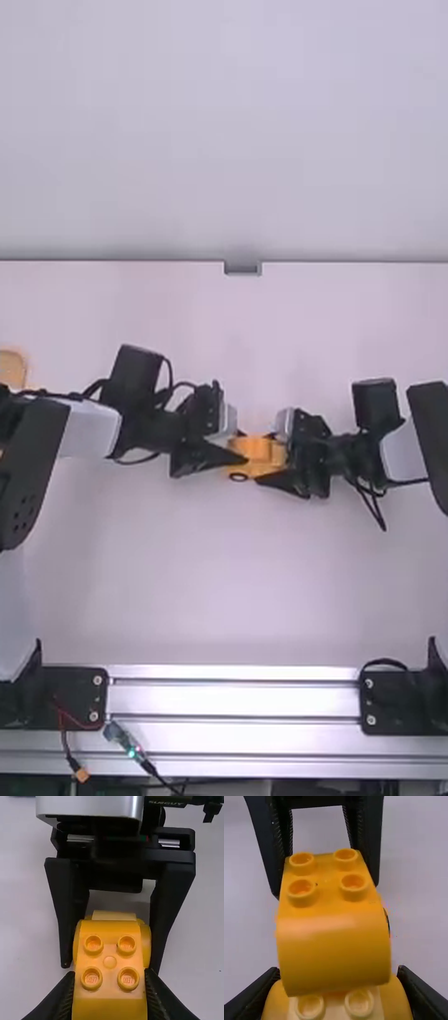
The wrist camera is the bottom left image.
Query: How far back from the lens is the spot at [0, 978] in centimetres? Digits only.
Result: 14.7
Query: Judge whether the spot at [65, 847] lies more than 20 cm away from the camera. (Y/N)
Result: N
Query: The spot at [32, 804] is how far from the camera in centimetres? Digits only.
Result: 33.3
